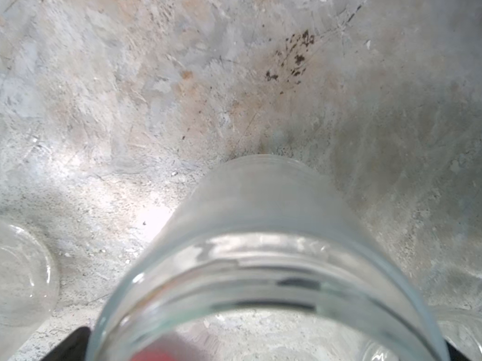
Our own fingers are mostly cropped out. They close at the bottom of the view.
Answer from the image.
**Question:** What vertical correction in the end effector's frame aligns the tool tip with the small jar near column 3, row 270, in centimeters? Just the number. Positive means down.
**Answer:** 3.7

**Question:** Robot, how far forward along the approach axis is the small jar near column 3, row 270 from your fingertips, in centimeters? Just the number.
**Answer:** 6.5

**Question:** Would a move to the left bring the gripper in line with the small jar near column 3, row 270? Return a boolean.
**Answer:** true

